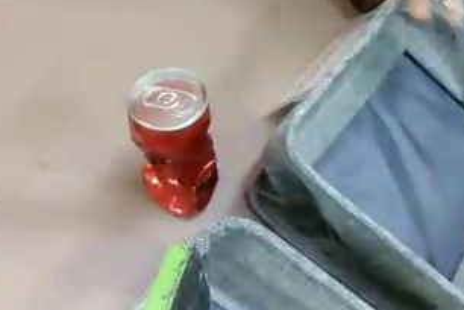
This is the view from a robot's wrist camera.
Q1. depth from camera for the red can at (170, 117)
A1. That's 33 cm.

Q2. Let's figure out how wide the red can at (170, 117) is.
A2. Around 5 cm, I'd say.

